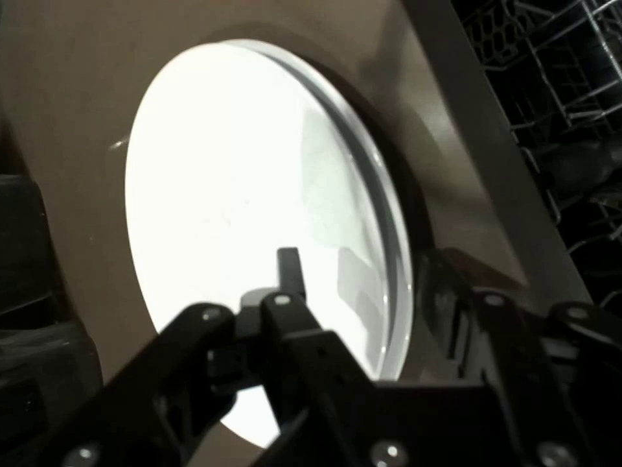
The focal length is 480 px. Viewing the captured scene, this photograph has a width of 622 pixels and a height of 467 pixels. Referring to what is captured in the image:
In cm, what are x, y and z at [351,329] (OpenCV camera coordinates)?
(1.6, 3.9, 19.6)

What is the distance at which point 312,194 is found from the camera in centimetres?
19.8

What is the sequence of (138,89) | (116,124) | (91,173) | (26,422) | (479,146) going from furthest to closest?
(26,422) > (91,173) > (116,124) > (138,89) > (479,146)

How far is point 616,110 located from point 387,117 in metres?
0.312

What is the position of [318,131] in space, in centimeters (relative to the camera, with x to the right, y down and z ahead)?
(0.3, -4.0, 18.6)

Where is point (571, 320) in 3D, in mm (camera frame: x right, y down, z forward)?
(65, 22, 125)

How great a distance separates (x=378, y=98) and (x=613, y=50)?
0.331m

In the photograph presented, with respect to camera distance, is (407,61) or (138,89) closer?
(407,61)

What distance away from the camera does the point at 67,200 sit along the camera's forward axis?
1.490 ft

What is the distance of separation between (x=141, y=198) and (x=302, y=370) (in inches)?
8.86

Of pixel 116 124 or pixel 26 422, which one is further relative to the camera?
pixel 26 422

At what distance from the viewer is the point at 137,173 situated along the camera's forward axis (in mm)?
280

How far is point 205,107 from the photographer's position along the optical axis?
0.742ft

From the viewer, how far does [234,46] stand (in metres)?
0.197

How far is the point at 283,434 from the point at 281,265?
76 mm

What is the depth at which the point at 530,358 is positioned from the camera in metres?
0.099

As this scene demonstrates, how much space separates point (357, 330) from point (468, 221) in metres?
0.061

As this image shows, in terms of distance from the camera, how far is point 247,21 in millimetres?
225

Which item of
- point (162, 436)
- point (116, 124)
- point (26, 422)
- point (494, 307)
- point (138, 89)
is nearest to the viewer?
point (162, 436)

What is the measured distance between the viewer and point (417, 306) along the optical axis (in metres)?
0.184

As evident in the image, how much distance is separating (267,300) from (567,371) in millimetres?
70

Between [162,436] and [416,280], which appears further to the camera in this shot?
[416,280]

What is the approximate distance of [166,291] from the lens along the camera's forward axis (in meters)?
0.295
